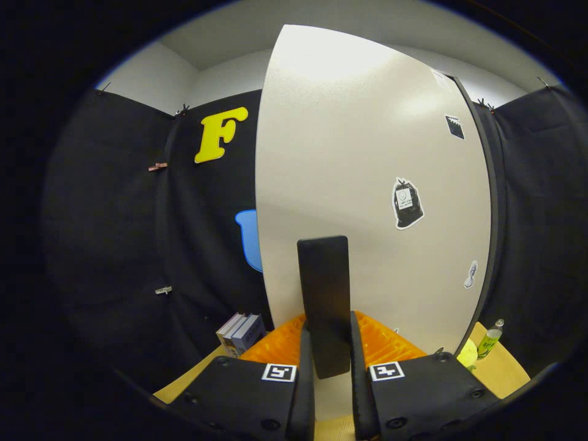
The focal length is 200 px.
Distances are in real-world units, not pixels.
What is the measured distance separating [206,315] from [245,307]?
22.9 cm

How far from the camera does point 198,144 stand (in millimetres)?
863

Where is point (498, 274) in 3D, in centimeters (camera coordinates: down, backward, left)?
(31.3, -58.0, -102.4)

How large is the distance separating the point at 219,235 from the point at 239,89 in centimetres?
87.8

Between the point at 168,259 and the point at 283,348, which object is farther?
the point at 168,259

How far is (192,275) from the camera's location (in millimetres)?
815

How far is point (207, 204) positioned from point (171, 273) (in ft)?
1.393

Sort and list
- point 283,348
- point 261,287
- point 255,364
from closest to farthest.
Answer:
point 255,364
point 283,348
point 261,287

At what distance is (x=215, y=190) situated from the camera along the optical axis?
0.841 m

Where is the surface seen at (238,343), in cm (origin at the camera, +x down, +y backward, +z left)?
(36.6, -42.4, 16.8)

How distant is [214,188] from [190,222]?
204mm

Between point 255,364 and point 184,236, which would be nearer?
point 255,364

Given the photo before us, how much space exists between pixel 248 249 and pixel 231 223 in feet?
0.487

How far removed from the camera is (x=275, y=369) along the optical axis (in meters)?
0.065

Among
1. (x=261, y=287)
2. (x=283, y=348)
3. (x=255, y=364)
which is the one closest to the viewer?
(x=255, y=364)

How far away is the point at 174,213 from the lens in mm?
858

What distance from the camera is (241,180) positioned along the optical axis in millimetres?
822

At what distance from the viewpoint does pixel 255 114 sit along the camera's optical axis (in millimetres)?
811

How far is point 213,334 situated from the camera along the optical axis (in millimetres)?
772

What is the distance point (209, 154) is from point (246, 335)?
85.8cm

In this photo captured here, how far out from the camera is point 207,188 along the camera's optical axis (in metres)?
0.848

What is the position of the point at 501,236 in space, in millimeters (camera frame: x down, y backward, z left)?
(81, -590, -1011)

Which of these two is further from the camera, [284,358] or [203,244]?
[203,244]
